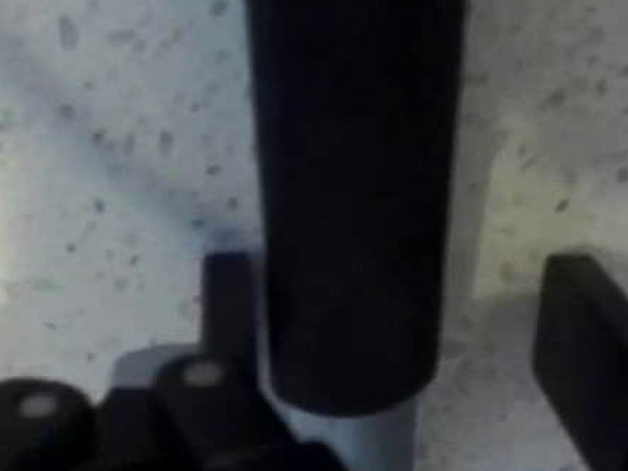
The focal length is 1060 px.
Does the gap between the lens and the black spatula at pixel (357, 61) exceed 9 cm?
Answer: yes
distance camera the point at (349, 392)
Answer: Roughly 6 in from the viewpoint.
